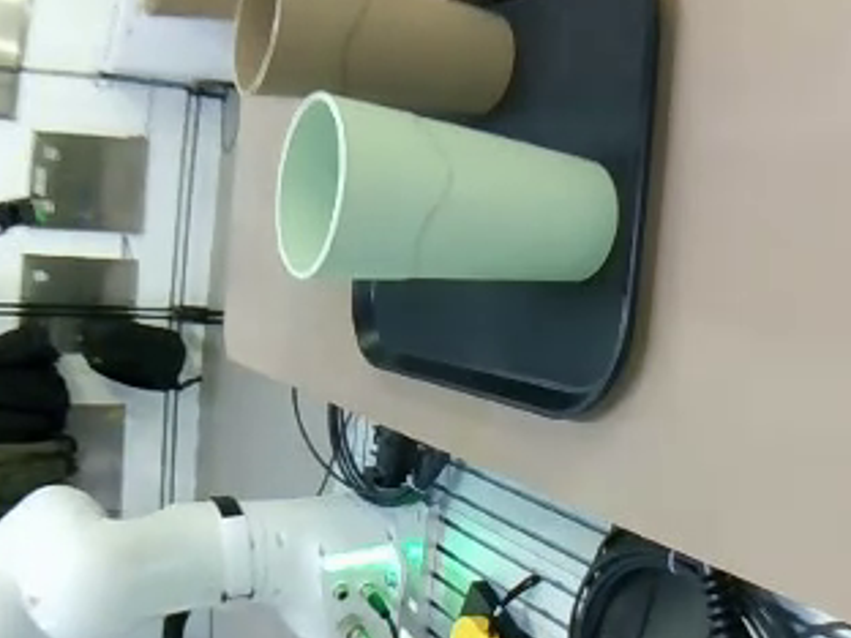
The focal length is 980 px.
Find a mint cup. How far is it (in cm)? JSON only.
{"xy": [385, 197], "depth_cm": 42.2}
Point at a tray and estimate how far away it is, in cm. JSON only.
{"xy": [538, 347], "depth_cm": 56.4}
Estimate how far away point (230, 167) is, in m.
4.10
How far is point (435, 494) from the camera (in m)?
0.97
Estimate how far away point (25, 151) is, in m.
3.73
